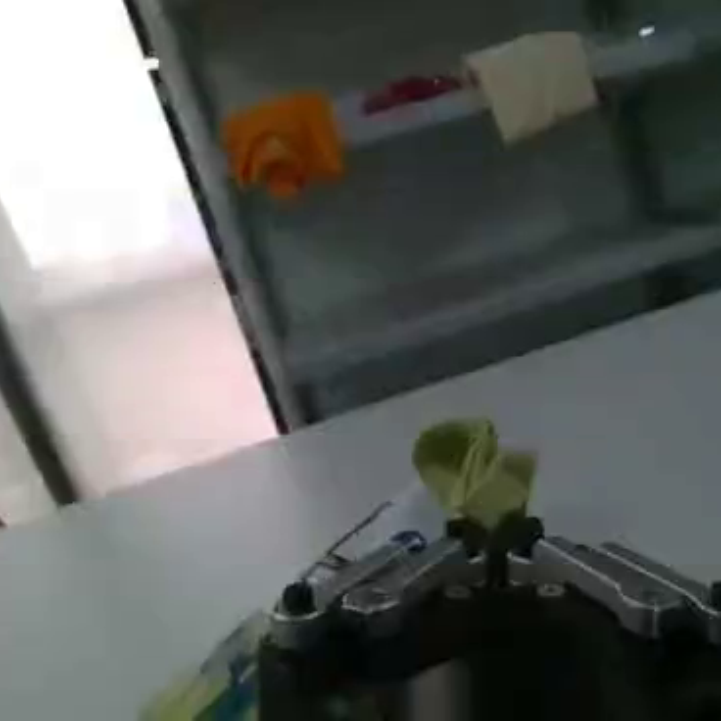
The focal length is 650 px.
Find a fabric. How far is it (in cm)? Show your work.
Location: (531, 71)
Edge pixels: (487, 100), (587, 60)
Apparent size = sqrt((587 - 487)**2 + (100 - 60)**2) = 108 px
Physical size ~ 19.7 cm
Depth = focal length * physical size / apparent size = 650 * 19.7 / 108 = 118.6 cm
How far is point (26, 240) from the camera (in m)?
1.55
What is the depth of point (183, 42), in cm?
134.1
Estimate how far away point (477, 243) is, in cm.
154.5
